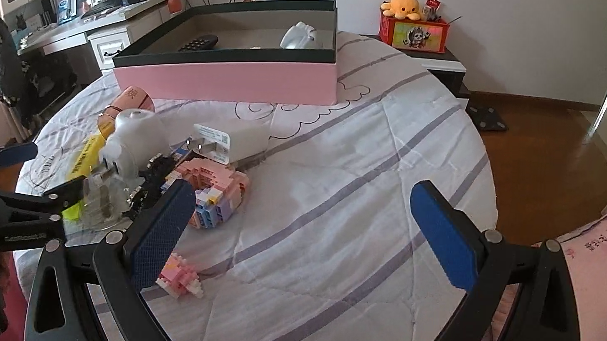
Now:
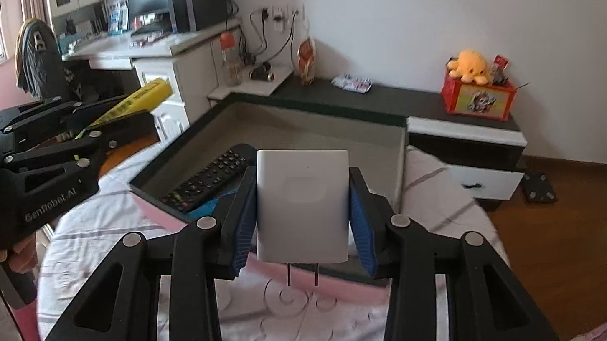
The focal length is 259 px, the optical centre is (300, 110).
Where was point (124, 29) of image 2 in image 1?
[73, 16]
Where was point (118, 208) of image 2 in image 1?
[98, 98]
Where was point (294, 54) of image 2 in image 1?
hidden
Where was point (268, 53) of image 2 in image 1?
hidden
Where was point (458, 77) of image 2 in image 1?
[392, 15]
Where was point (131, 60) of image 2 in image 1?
[86, 34]
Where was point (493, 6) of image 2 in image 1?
out of view
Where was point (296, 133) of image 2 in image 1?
[247, 30]
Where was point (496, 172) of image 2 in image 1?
hidden
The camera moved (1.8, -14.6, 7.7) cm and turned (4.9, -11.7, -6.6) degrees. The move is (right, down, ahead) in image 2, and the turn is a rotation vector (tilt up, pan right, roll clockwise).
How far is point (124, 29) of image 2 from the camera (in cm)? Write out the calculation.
In image 1: (73, 16)
Lens distortion: too large to triangulate
Depth: about 160.9 cm
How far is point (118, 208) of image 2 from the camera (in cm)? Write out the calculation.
In image 1: (98, 98)
Lens distortion: too large to triangulate
Depth: about 25.8 cm
